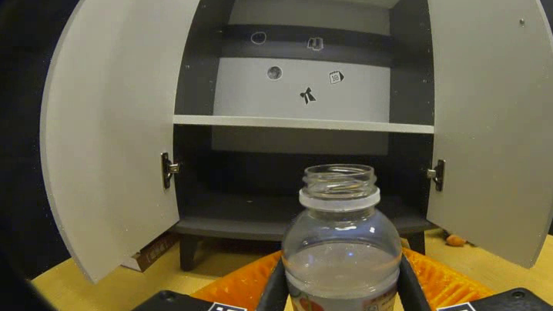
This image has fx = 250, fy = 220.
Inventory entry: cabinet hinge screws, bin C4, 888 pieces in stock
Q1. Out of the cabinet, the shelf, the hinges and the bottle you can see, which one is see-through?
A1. Bottle

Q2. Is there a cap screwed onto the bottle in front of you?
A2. No, the bottle has no cap on it.

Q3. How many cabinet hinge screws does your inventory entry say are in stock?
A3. The entry lists 888 pieces in stock.

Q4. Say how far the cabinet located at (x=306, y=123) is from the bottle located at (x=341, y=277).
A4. 313 millimeters

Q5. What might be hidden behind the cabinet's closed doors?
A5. The doors are open.

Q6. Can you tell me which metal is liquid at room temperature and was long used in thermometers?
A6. Mercury

